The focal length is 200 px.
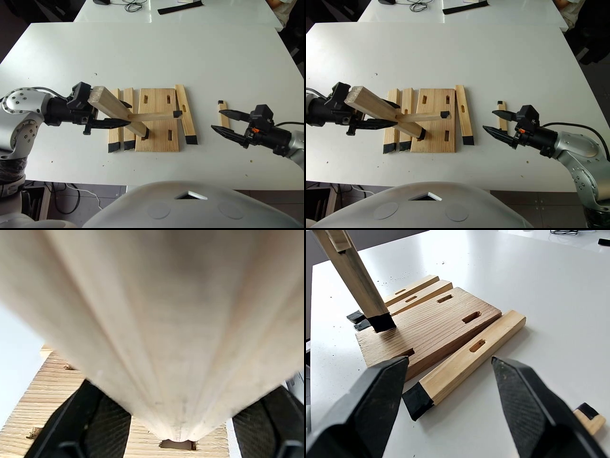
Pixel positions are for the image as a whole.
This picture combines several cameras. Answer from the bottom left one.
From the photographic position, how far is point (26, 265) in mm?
69

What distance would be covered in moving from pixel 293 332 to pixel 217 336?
0.075ft

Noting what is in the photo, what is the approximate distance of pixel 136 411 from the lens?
0.074 meters

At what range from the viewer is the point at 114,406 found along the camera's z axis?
0.068 meters

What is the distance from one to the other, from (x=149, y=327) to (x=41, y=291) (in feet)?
0.134

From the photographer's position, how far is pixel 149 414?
0.238ft

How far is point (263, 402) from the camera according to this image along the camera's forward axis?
2.20 inches

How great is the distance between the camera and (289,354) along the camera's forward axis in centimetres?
4.9

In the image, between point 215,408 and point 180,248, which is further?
point 215,408

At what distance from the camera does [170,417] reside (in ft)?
0.232

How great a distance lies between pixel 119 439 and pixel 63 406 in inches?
0.98

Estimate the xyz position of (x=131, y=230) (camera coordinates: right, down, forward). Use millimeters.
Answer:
(-5, -26, 46)

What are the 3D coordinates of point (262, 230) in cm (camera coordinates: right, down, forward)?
(2.4, -2.5, 4.0)

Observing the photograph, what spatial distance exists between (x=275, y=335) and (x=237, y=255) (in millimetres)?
22

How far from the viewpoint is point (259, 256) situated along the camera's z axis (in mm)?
42

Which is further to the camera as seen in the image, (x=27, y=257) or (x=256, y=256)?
(x=27, y=257)

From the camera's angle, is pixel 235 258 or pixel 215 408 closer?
pixel 235 258
